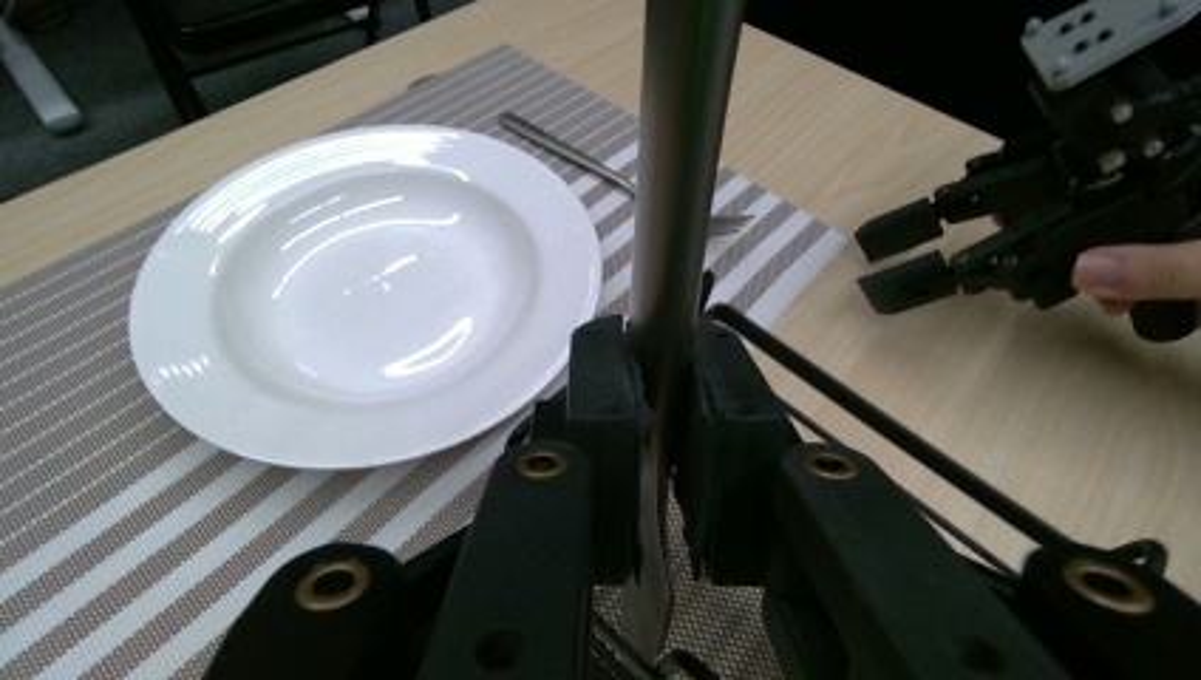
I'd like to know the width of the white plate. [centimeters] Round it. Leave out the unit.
21

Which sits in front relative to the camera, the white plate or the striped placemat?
striped placemat

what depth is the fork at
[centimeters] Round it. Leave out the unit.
41

